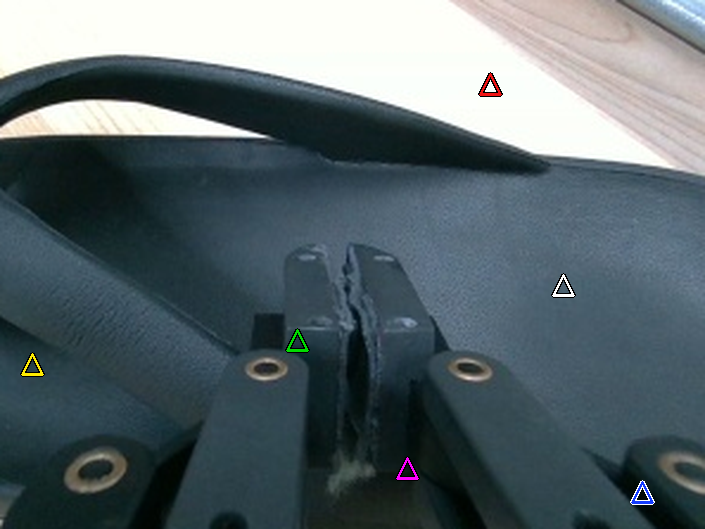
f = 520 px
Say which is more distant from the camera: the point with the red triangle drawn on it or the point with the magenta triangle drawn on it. point with the red triangle drawn on it
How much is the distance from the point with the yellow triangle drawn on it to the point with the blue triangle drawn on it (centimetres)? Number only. 13.5
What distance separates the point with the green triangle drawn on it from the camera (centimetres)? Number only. 7.6
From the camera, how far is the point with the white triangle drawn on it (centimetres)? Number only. 14.2
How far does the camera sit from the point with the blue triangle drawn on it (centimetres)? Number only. 5.7
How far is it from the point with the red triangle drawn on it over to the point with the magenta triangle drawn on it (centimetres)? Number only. 14.4
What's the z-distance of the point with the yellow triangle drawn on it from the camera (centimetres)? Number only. 12.8
